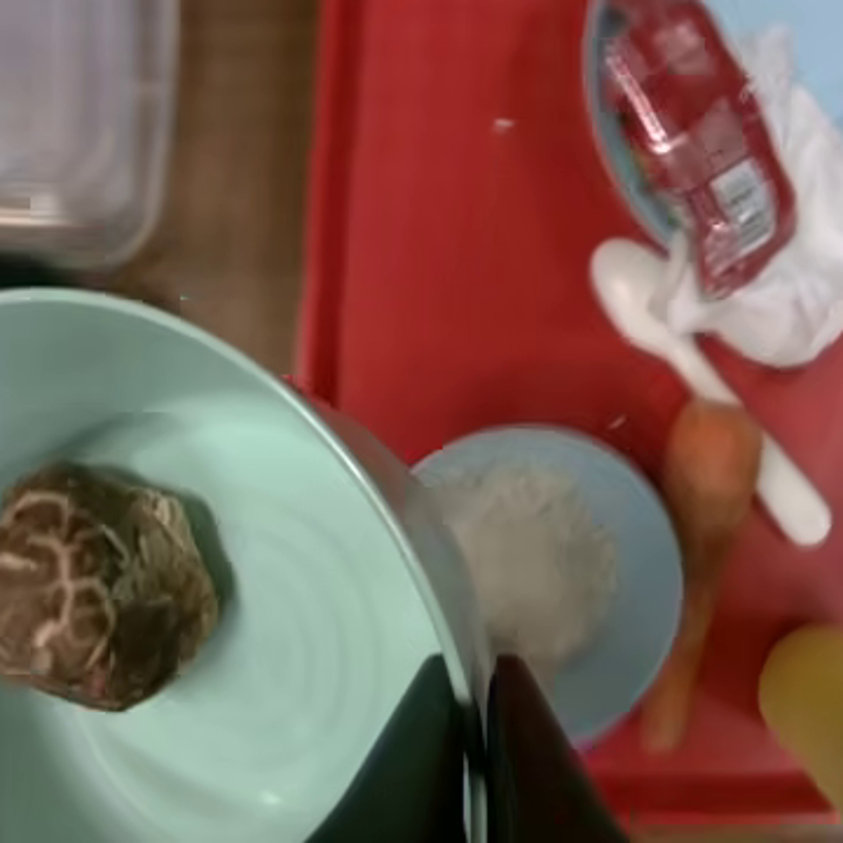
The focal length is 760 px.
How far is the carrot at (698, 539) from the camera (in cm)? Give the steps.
Real span ≈ 14.6 cm
Edge pixels: (663, 750), (721, 406)
Span in pixels = √((721 − 663)² + (750 − 406)²) = 349 px
Depth = focal length × real span ÷ span in pixels = 760 × 14.6 ÷ 349 = 31.8 cm
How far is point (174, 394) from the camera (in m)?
0.126
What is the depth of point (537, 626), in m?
0.305
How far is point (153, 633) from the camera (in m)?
0.127
